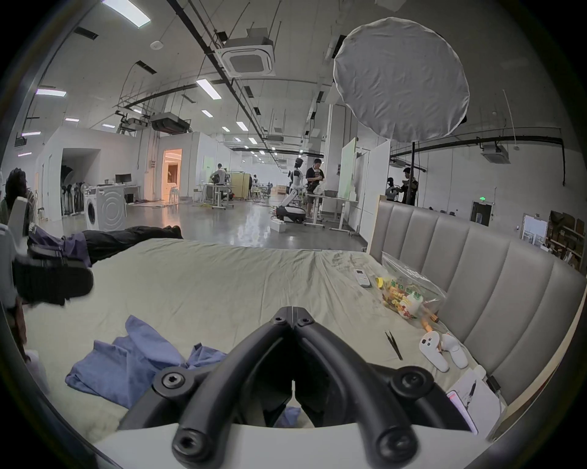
Input: Assess if point 179,329 is at a larger distance from the camera than point 386,178.
Output: no
Input: I want to know how far point 335,99 is from point 189,227. Say it as you would aloud.
Output: four hundred eighty centimetres
Input: Given point 346,257 and point 153,212, return the one farther from the camera.
Output: point 153,212
